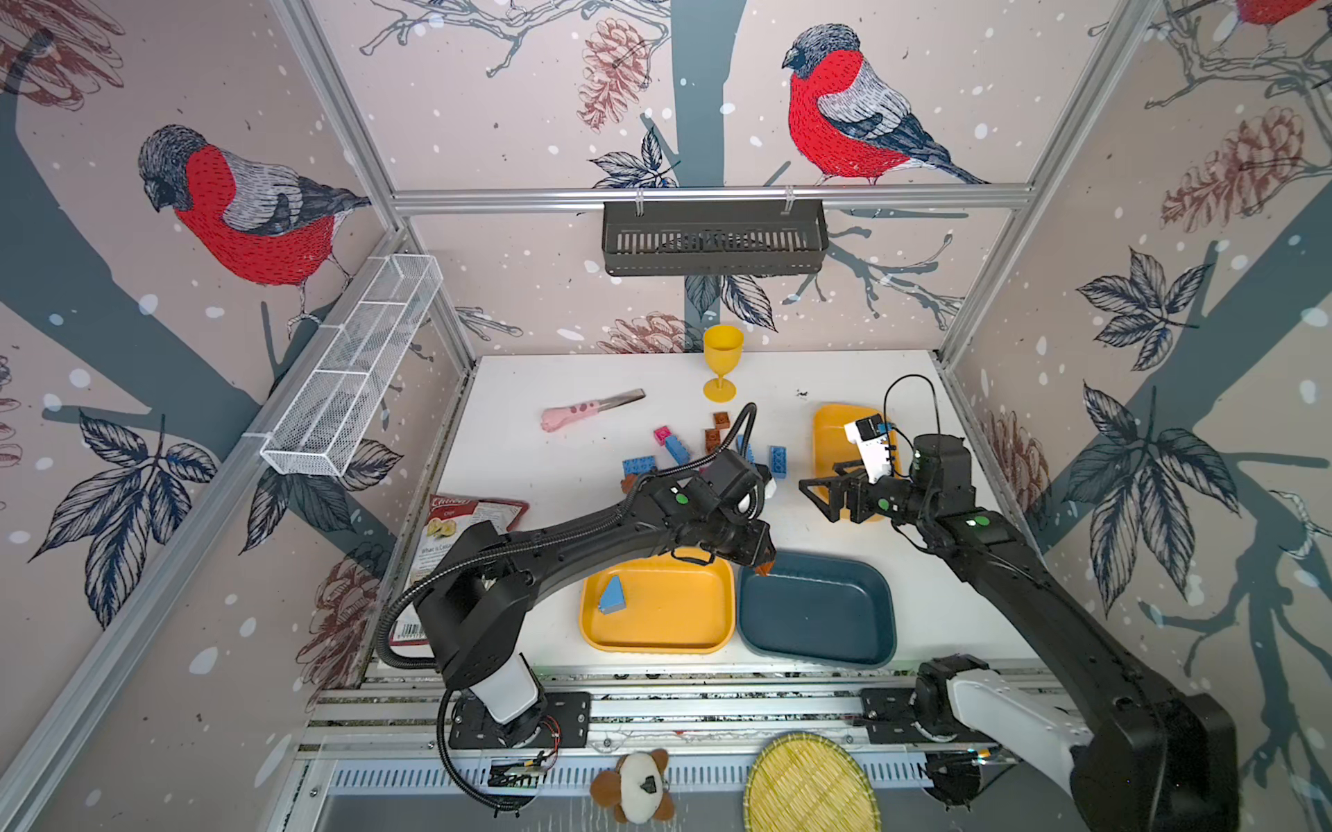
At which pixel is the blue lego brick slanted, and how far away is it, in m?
(612, 600), 0.844 m
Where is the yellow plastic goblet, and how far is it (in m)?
(721, 390), 1.181 m
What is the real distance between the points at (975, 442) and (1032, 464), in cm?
15.5
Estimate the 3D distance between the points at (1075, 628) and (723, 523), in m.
0.376
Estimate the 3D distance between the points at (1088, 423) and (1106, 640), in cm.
49.9
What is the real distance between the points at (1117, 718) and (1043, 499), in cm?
65.6
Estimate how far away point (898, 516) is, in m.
0.688
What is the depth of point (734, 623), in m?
0.777
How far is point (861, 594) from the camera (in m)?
0.864
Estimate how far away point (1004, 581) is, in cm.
52.8
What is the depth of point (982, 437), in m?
1.149
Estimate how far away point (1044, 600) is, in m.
0.498
